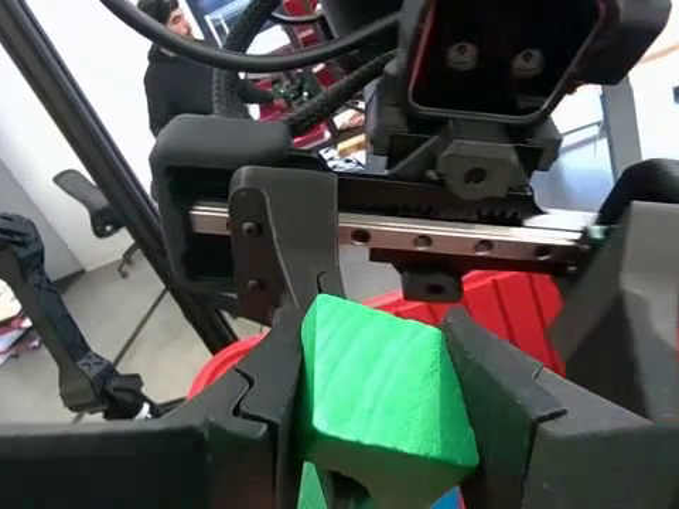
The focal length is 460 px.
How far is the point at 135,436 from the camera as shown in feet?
0.113

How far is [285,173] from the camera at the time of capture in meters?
0.134

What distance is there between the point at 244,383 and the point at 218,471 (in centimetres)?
3.2

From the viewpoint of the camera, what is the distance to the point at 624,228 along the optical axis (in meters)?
0.135

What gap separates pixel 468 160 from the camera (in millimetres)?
138

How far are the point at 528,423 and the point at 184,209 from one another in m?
0.124

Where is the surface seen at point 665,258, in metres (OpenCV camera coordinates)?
(0.094, 0.001, 0.132)

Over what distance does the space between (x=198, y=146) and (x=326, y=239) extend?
4.9cm

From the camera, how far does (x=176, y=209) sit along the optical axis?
15.0 cm

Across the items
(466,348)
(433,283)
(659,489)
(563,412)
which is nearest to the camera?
(659,489)

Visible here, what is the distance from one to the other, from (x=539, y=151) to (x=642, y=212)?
35 millimetres

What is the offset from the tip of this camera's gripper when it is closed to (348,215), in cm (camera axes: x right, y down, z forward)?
(-0.7, -3.1, 4.4)

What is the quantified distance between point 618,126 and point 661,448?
2.132 meters

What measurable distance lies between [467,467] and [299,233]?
80 millimetres

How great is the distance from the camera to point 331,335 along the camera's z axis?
8.3cm

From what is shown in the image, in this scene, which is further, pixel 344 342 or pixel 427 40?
pixel 427 40

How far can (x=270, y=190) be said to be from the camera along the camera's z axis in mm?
133

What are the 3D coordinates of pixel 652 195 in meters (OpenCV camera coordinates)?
(0.101, -0.019, 0.147)

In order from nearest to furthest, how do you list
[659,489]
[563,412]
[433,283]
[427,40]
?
[659,489] < [563,412] < [427,40] < [433,283]

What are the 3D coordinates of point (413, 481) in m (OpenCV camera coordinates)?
(0.013, 0.039, 0.078)

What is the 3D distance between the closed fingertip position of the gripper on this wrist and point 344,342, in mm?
28

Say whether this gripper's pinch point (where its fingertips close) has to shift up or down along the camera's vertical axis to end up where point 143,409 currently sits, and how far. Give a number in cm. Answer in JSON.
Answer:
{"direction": "down", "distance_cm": 24.2}

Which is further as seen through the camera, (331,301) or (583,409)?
(331,301)

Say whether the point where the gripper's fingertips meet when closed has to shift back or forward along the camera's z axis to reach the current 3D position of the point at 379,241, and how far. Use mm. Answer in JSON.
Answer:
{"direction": "forward", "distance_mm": 45}

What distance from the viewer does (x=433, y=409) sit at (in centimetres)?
7.8

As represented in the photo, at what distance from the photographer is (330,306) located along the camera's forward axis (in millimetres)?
89

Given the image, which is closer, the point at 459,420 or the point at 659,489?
the point at 659,489
